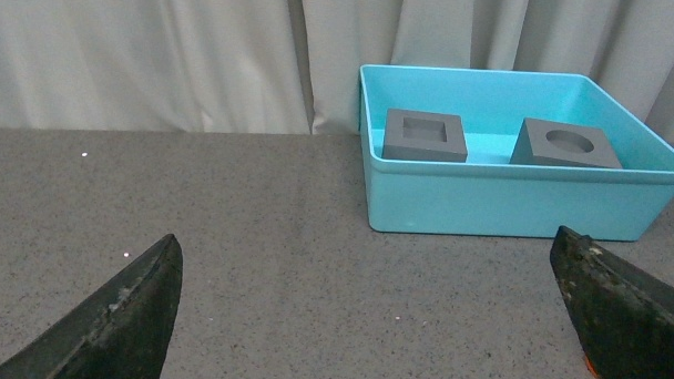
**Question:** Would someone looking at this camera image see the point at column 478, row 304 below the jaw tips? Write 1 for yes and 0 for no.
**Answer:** 1

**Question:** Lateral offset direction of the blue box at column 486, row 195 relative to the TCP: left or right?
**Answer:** right

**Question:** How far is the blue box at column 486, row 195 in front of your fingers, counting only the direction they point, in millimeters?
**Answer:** approx. 292 mm

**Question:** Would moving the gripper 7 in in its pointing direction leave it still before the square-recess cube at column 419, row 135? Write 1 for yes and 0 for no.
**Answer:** 1

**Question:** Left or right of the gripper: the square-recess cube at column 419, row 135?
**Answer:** right

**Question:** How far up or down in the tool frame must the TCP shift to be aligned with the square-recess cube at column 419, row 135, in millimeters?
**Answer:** 163 mm down

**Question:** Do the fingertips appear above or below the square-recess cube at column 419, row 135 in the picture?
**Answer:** below

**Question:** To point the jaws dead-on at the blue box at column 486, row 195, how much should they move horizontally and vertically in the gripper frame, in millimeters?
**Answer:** 160 mm right, then 185 mm down

